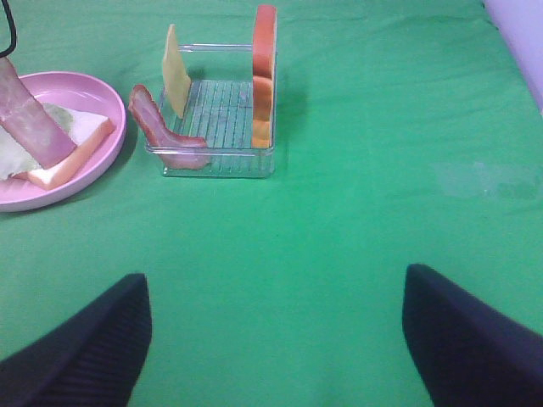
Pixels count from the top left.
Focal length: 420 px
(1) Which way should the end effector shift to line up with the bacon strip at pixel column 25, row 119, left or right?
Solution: left
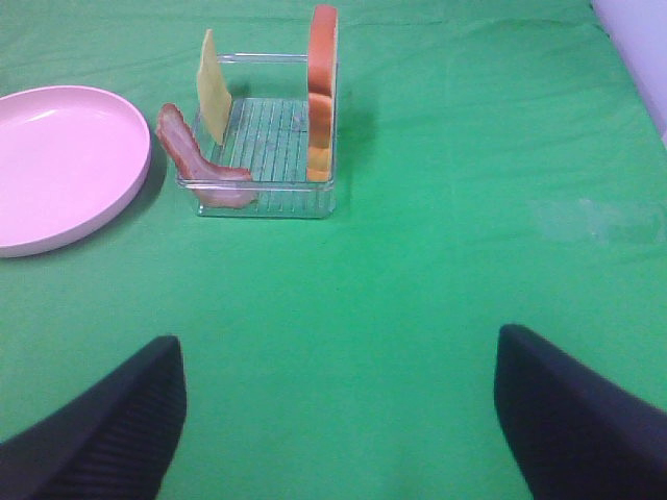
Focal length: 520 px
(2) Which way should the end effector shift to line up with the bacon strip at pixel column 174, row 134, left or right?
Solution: left
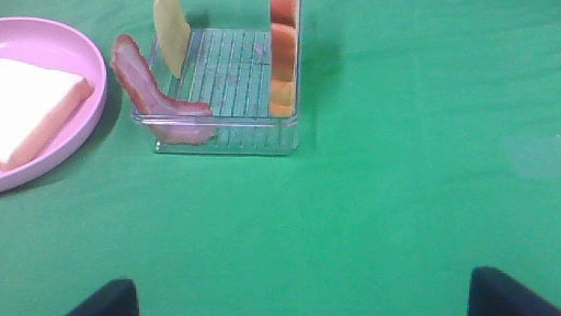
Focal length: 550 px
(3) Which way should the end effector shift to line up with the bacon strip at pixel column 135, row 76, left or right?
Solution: left
